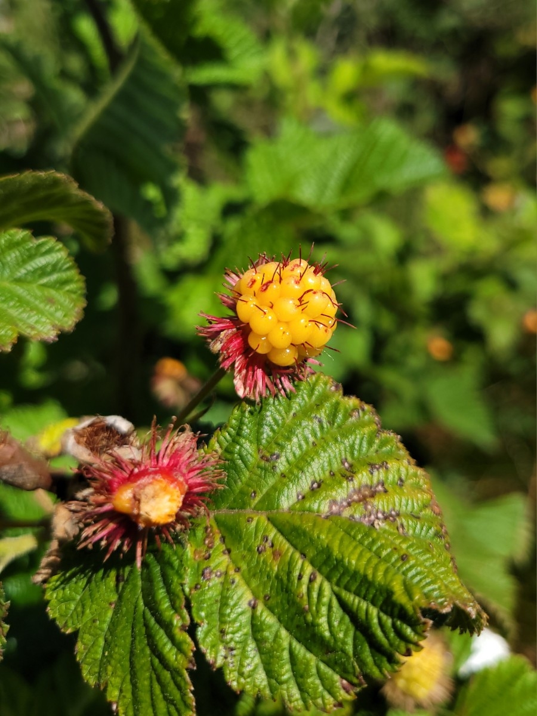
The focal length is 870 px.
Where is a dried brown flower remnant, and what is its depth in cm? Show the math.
Location: (145, 493)
Opposite edges: (81, 534), (214, 454)
Apparent size = √((214 - 81)² + (534 - 454)²) = 155 px
True size ≈ 2.3 cm
Depth = focal length × true size / apparent size = 870 × 2.3 / 155 = 12.9 cm
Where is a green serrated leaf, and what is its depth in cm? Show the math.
Location: (318, 551)
Opposite edges: (318, 373), (318, 706)
Apparent size = 706 - 373 = 333 px
True size ≈ 4.9 cm
Depth = focal length × true size / apparent size = 870 × 4.9 / 333 = 12.8 cm
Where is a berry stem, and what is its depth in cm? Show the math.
Location: (200, 395)
Opposite edges: (176, 422), (223, 369)
Apparent size = √((223 - 176)² + (422 - 369)²) = 71 px
True size ≈ 1.1 cm
Depth = focal length × true size / apparent size = 870 × 1.1 / 71 = 13.5 cm
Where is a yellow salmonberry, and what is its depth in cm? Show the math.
Location: (286, 309)
Opposite edges: (262, 264), (308, 357)
Apparent size = √((308 - 262)² + (357 - 264)²) = 104 px
True size ≈ 1.5 cm
Depth = focal length × true size / apparent size = 870 × 1.5 / 104 = 12.5 cm
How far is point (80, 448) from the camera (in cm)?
13.2
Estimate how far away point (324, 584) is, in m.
0.127
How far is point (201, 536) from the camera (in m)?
0.134
